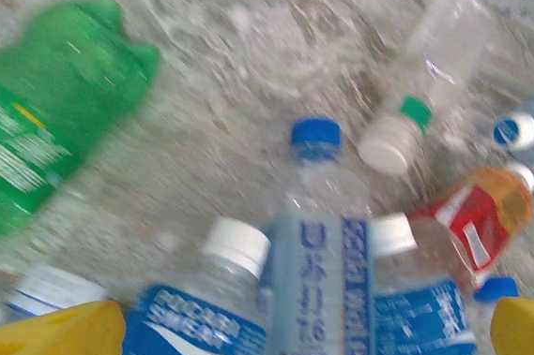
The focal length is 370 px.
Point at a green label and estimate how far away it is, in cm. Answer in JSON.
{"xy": [36, 158], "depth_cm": 14.6}
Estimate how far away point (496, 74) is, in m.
0.395
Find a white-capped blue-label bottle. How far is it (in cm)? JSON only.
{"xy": [194, 341], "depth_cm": 14.3}
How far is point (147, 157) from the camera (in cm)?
21.5
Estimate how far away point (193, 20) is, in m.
0.254
